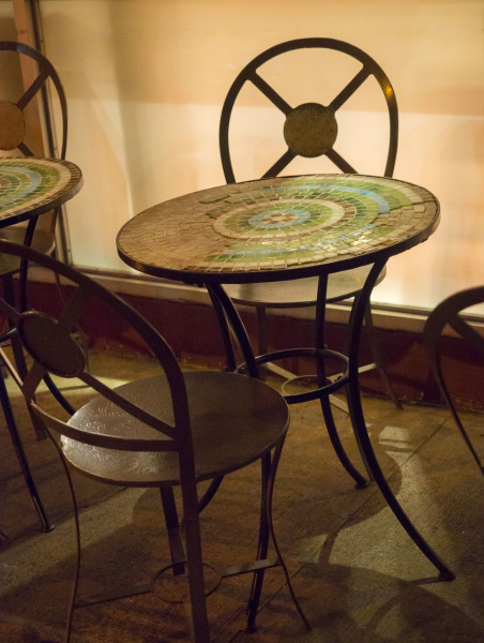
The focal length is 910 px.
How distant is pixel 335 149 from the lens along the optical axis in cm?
306

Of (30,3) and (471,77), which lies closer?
(471,77)

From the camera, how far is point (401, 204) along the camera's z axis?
2.10 m

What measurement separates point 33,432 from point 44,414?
140 centimetres

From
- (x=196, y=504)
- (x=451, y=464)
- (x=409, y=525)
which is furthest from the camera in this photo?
(x=451, y=464)

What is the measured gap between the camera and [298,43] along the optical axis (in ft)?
9.06

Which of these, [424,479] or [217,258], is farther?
[424,479]

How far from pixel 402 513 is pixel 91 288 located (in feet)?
3.65

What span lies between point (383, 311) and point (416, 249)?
0.76 feet

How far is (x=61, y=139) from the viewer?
365 cm

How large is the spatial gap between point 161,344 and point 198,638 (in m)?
0.62

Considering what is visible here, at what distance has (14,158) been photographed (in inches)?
112

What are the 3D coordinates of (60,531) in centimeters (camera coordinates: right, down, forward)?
(-49, 57, 246)

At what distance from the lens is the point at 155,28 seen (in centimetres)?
328

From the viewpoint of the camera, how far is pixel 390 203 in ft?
6.95

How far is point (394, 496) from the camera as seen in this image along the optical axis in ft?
7.54

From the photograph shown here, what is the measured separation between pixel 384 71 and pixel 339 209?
0.99 metres

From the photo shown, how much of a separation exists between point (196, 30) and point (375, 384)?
1378mm

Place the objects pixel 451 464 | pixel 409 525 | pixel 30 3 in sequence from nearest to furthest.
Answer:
pixel 409 525 < pixel 451 464 < pixel 30 3

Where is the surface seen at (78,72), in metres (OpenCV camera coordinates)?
(-0.63, -0.96, 3.52)

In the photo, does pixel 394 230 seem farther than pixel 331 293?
No

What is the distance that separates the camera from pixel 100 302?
3.66 m

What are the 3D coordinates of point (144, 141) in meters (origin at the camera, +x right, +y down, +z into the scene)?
(-0.37, -0.68, 3.46)
